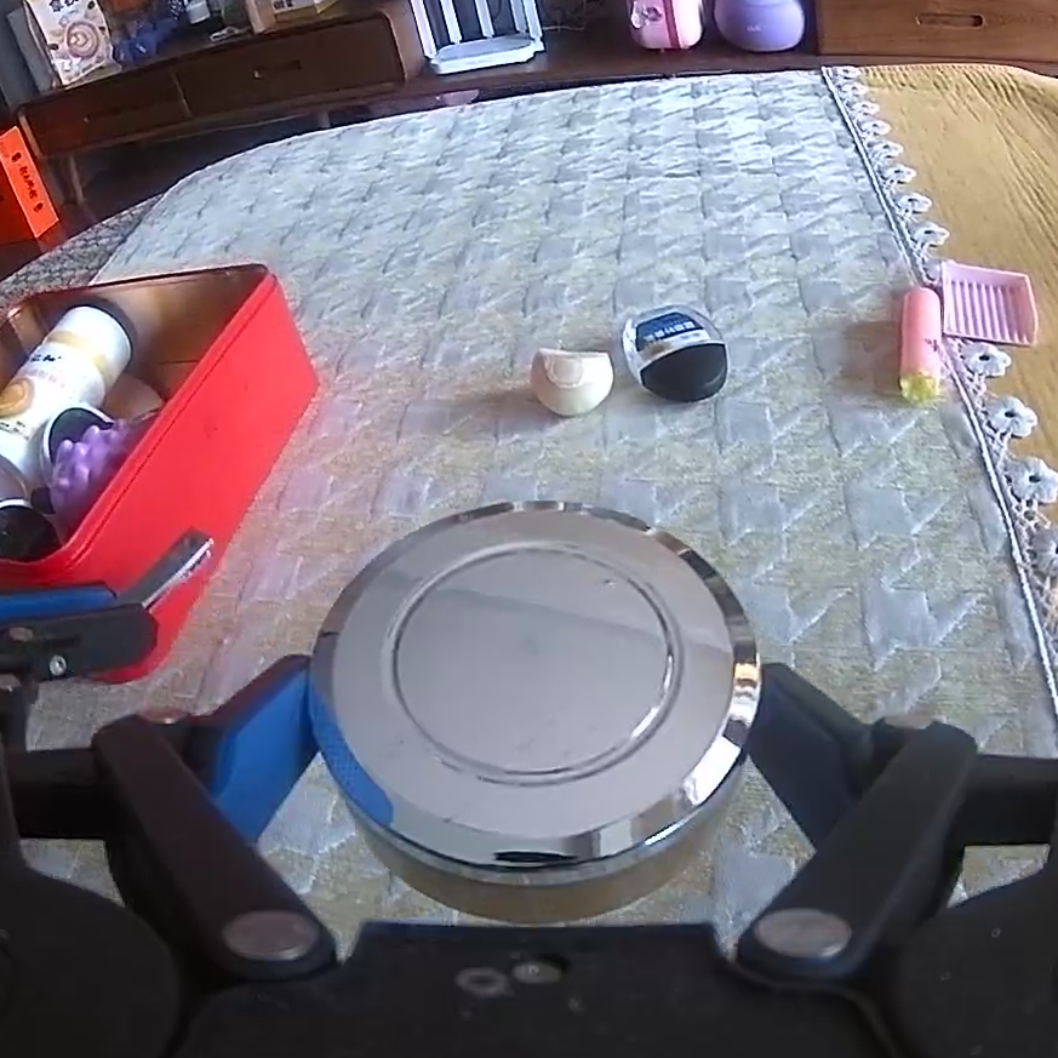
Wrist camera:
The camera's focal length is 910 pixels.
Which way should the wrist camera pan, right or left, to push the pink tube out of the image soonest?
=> left
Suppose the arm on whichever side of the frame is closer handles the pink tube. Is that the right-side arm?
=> yes
